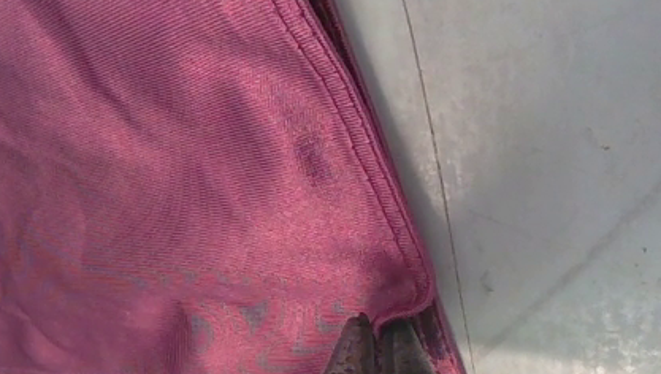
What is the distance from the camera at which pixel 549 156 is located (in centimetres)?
10.8

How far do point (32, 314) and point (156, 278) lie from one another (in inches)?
3.06

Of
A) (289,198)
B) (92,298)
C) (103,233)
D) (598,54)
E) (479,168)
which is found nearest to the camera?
(598,54)

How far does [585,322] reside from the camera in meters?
0.121

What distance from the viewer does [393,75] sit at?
4.57 inches

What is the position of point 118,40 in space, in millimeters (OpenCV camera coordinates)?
(-43, -29, 146)

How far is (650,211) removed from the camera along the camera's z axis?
0.104 meters

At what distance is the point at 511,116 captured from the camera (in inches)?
4.26

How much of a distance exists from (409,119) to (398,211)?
0.018 metres

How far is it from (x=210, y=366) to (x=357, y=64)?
0.362ft

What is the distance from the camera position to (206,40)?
0.433 ft

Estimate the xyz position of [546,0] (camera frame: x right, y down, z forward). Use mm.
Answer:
(30, -26, 97)

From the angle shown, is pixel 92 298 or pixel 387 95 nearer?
pixel 387 95

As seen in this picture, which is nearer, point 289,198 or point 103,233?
point 289,198

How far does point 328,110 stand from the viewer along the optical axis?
4.93 inches

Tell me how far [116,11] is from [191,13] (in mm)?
20

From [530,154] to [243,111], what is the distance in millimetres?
56

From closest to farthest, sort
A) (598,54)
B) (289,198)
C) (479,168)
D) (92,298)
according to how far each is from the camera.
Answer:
(598,54) → (479,168) → (289,198) → (92,298)

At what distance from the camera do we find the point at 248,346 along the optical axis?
0.179 meters

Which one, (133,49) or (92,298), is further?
(92,298)

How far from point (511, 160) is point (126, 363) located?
6.12 inches

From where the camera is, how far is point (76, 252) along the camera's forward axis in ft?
0.652

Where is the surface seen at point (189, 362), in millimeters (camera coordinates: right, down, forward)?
(-41, 51, 198)
